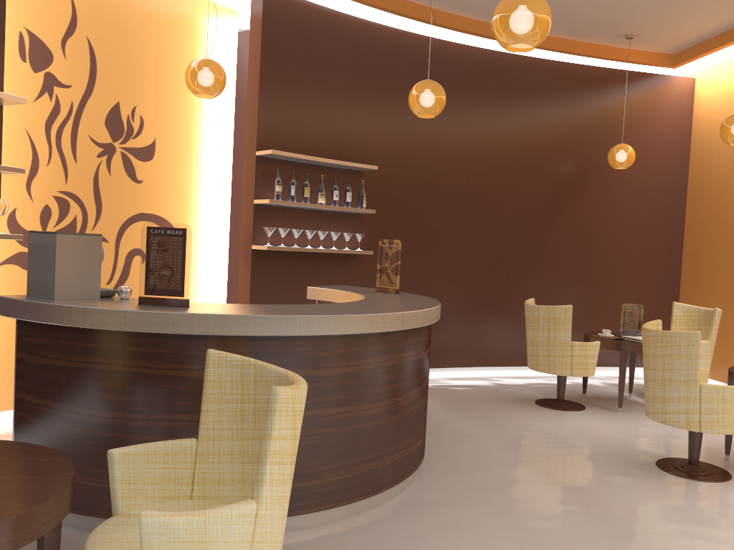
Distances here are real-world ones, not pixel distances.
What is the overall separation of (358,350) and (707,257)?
19.9 ft

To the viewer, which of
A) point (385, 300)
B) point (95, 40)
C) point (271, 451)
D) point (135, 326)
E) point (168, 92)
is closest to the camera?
point (271, 451)

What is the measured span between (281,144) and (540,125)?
333 cm

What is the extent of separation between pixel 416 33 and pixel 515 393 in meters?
4.01

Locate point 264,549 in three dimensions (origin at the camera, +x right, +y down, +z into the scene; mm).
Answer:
(-311, 838, 1937)

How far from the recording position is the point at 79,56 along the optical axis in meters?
5.30

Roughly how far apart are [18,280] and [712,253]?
7.36m

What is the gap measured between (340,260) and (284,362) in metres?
3.55

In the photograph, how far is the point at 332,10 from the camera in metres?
6.34

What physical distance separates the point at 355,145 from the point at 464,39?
1943 millimetres

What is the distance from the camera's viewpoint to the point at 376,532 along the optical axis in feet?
10.6

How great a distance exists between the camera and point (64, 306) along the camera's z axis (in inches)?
117

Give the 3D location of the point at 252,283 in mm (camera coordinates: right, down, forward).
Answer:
(-1070, 77, 5951)

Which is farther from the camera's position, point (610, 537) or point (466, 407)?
point (466, 407)

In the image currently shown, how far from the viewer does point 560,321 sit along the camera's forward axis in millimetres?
5838

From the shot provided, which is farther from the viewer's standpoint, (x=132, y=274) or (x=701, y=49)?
(x=701, y=49)

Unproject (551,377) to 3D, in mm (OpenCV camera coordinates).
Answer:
(2213, 1233, 7621)

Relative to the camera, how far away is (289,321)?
9.96 feet

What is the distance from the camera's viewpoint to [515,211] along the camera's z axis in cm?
757

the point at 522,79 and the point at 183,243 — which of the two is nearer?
the point at 183,243

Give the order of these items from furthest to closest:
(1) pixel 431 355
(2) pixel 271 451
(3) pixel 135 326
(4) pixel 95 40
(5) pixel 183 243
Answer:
(1) pixel 431 355 → (4) pixel 95 40 → (5) pixel 183 243 → (3) pixel 135 326 → (2) pixel 271 451

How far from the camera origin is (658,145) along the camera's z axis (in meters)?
7.99

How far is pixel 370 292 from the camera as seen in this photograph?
4.87 m
